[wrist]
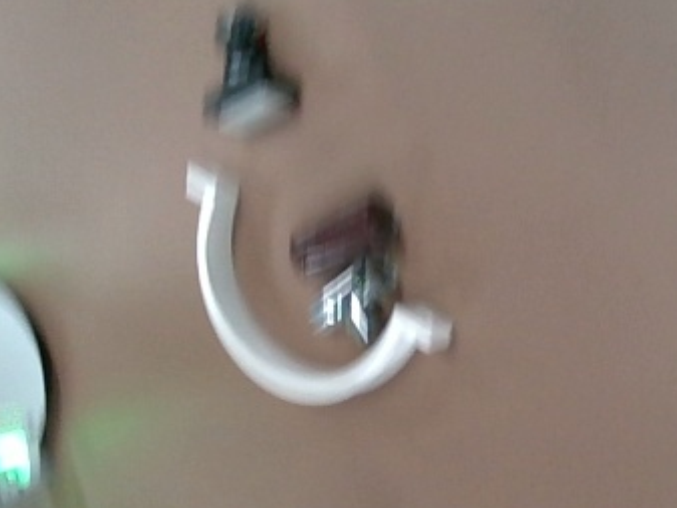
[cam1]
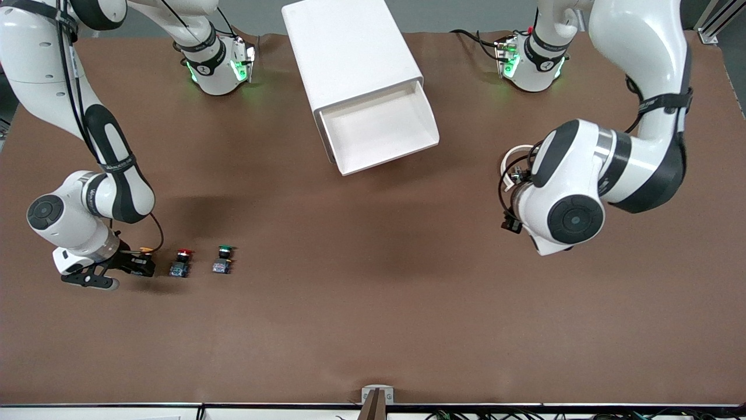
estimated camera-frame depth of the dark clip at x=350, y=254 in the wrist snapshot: 17 in
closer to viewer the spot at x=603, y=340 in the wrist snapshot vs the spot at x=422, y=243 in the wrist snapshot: The spot at x=603, y=340 in the wrist snapshot
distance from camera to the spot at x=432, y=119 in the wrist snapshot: 17 in
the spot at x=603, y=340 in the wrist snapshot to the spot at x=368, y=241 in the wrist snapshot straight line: 5 in
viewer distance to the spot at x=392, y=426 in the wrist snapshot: 18 in
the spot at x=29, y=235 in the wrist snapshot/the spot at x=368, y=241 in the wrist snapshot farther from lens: The spot at x=29, y=235 in the wrist snapshot
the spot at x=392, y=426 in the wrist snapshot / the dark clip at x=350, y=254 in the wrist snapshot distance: 4 in
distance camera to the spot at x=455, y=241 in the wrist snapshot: 17 in
